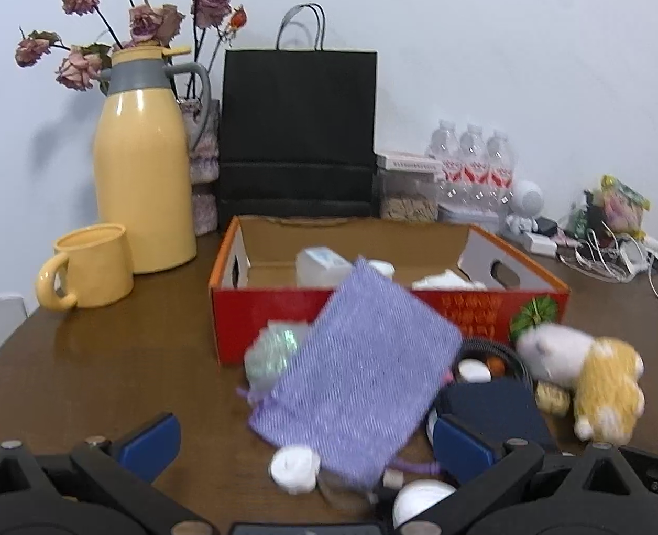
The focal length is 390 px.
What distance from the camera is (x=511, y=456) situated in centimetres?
8.2

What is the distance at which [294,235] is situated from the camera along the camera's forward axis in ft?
1.65

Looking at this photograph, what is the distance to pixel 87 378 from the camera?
275 millimetres

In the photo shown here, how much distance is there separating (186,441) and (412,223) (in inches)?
15.68

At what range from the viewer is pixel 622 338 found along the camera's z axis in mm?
393

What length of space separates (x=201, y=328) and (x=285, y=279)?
0.463 ft

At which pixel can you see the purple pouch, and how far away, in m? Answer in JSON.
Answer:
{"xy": [360, 372], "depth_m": 0.249}

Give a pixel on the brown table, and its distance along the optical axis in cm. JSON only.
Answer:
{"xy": [108, 366], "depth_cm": 29.4}

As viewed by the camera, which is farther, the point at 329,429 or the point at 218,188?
the point at 218,188

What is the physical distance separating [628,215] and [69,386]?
1.16 m

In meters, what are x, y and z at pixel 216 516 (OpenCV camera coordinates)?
(-0.061, 0.133, 0.174)

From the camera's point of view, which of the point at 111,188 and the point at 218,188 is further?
the point at 218,188

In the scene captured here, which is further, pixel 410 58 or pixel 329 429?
pixel 410 58

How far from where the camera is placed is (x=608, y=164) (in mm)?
784

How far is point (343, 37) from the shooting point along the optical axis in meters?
0.66

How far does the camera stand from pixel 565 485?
6.4cm

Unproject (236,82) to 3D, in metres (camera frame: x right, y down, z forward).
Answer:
(-0.146, -0.309, 0.578)

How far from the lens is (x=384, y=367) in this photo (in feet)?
0.83

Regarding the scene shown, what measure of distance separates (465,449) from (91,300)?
42.5 centimetres
